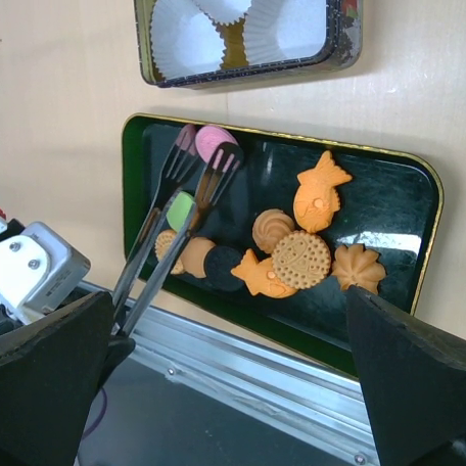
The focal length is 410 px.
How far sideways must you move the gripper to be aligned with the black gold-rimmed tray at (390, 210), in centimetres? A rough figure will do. right by 12 cm
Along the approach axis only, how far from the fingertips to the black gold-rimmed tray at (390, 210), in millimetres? 129 mm
